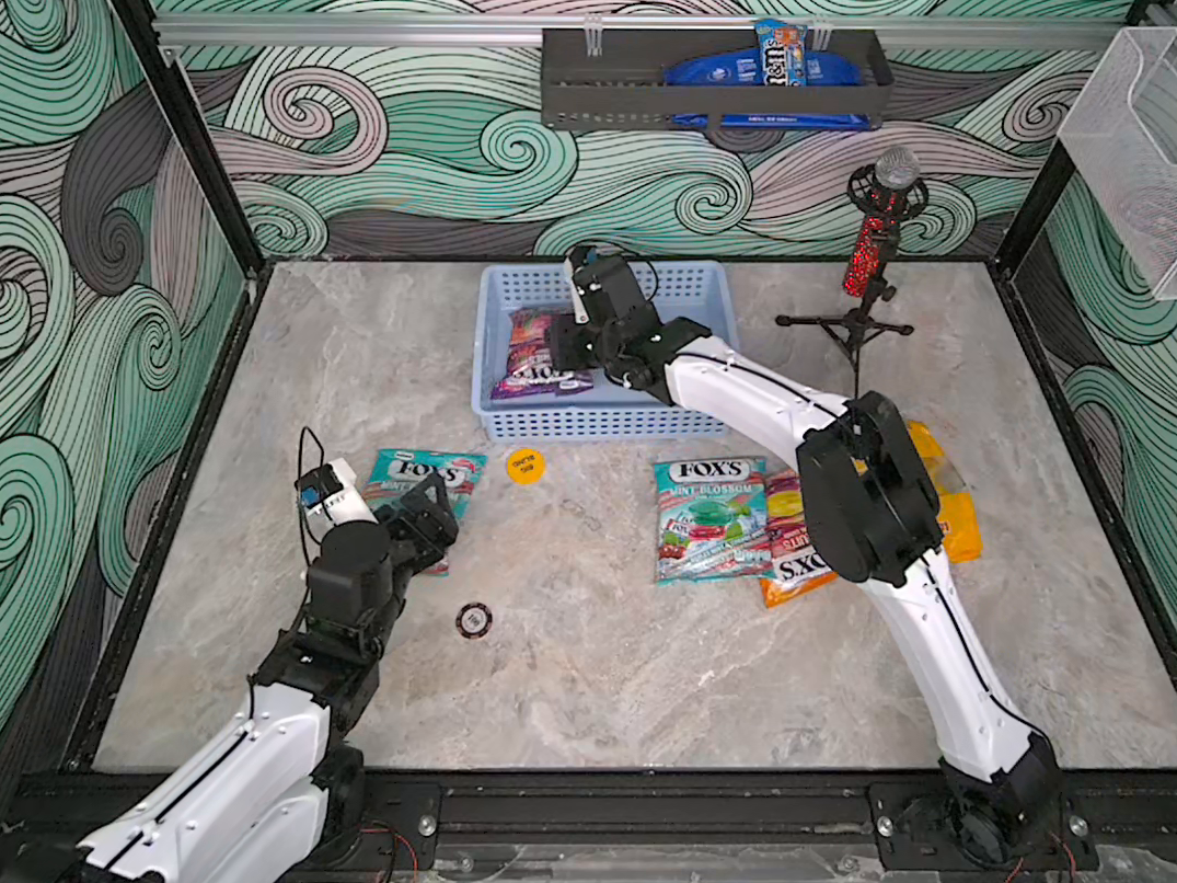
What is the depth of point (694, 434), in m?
1.014
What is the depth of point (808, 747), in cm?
79.8
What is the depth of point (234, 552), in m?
0.935
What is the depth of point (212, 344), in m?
1.173
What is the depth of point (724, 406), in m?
0.708
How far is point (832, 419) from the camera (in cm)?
63.0
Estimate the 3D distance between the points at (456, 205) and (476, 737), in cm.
75.2
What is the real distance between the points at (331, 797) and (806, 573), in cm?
52.2
